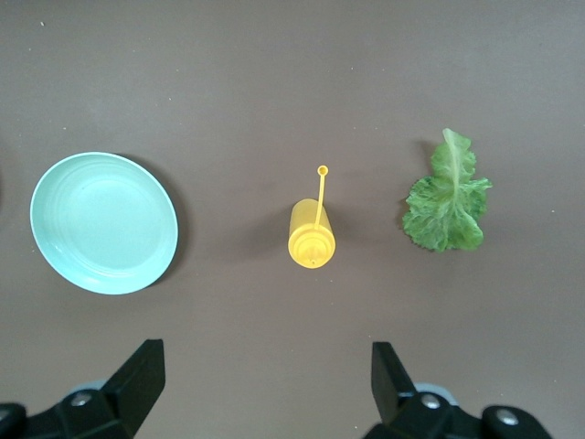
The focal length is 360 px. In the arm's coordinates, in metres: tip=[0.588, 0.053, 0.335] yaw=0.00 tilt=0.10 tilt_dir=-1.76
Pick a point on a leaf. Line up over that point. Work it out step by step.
Leaf: pixel (448, 205)
Where the gripper would land: (287, 223)
Error right in the image ≈ 0.213 m
Error up in the image ≈ 0.012 m
Image right, in the arm's axes = (cos(yaw), sin(yaw)) = (cos(0.00), sin(0.00)) = (1.000, 0.000)
Image up, in the arm's axes = (-sin(yaw), cos(yaw)) = (0.000, 1.000)
Move = error right * image right + error up * image up = 0.213 * (1.000, 0.000) + 0.012 * (0.000, 1.000) = (0.213, 0.012) m
Goal = tip + move = (0.588, 0.053) + (0.213, 0.012) = (0.801, 0.065) m
Distance to move = sqrt(0.213^2 + 0.012^2) = 0.213 m
Lined up before moving (within 0.02 m)? 0.213 >= 0.02, so no
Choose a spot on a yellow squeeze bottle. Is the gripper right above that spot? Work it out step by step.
Yellow squeeze bottle: pixel (312, 240)
Where the gripper would land: (287, 223)
Error right in the image ≈ 0.027 m
Error up in the image ≈ 0.002 m
Image right, in the arm's axes = (cos(yaw), sin(yaw)) = (cos(0.00), sin(0.00)) = (1.000, 0.000)
Image up, in the arm's axes = (-sin(yaw), cos(yaw)) = (0.000, 1.000)
Move = error right * image right + error up * image up = 0.027 * (1.000, 0.000) + 0.002 * (0.000, 1.000) = (0.027, 0.002) m
Goal = tip + move = (0.588, 0.053) + (0.027, 0.002) = (0.615, 0.055) m
Distance to move = sqrt(0.027^2 + 0.002^2) = 0.027 m
Lined up (within 0.02 m)? 0.027 >= 0.02, so no
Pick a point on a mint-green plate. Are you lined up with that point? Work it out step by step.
Mint-green plate: pixel (104, 219)
Where the gripper would land: (287, 223)
Error right in the image ≈ -0.257 m
Error up in the image ≈ -0.004 m
Image right, in the arm's axes = (cos(yaw), sin(yaw)) = (cos(0.00), sin(0.00)) = (1.000, 0.000)
Image up, in the arm's axes = (-sin(yaw), cos(yaw)) = (0.000, 1.000)
Move = error right * image right + error up * image up = -0.257 * (1.000, 0.000) + (-0.004) * (0.000, 1.000) = (-0.257, -0.004) m
Goal = tip + move = (0.588, 0.053) + (-0.257, -0.004) = (0.331, 0.049) m
Distance to move = sqrt((-0.257)^2 + (-0.004)^2) = 0.257 m
Lined up (within 0.02 m)? 0.257 >= 0.02, so no
